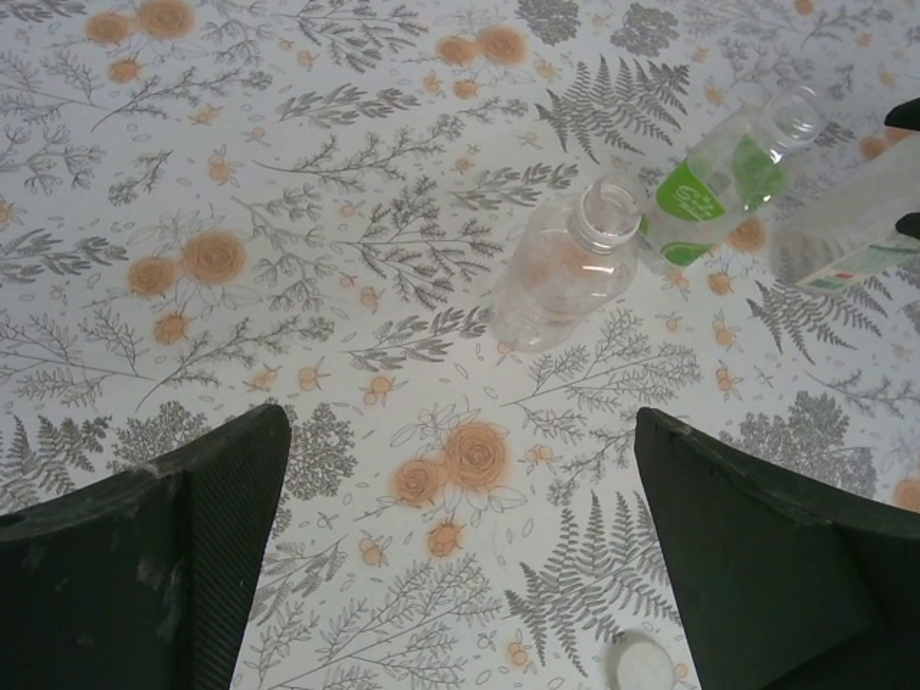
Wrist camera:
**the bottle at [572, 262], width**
Roughly 6.1cm.

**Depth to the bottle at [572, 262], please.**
Roughly 28.3cm.

